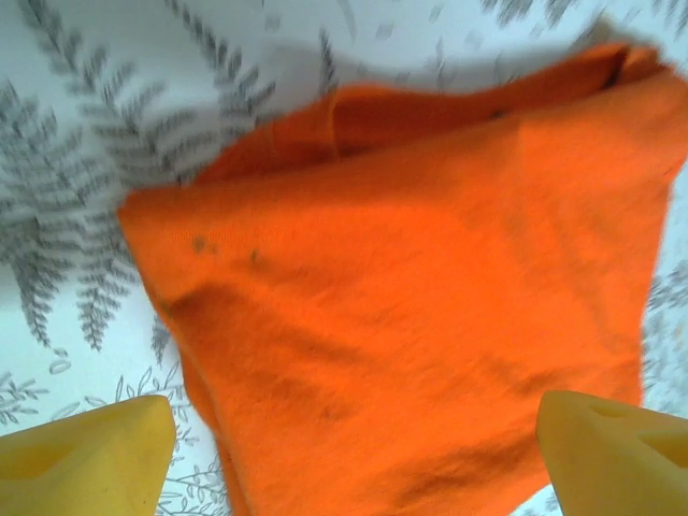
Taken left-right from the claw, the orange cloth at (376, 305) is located 0.8 centimetres to the right.
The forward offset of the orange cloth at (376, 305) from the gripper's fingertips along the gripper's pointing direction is 4.8 centimetres.
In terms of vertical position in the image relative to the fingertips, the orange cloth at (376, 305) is further up.
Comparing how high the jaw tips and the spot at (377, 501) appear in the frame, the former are higher.
